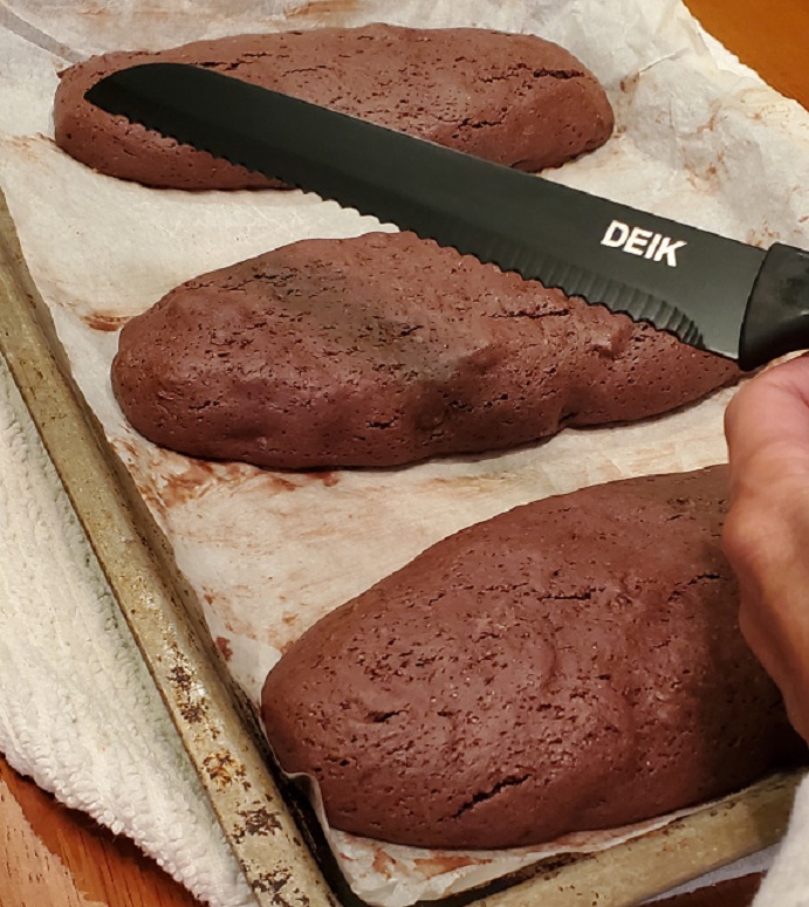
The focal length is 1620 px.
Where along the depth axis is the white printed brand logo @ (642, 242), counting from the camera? 0.490 metres
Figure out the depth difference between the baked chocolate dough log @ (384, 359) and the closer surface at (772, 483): 0.170 metres
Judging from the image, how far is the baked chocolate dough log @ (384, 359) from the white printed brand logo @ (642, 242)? 0.117 metres
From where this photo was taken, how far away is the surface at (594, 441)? 0.610 metres
